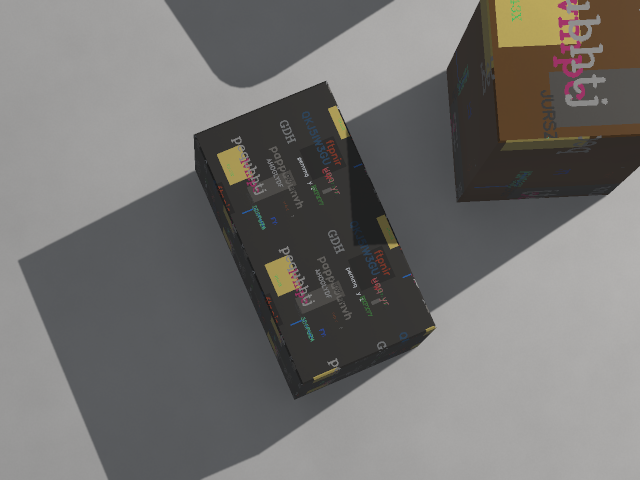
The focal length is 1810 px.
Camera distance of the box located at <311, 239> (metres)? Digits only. 0.806
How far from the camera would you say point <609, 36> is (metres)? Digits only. 0.773
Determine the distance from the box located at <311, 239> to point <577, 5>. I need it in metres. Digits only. 0.155
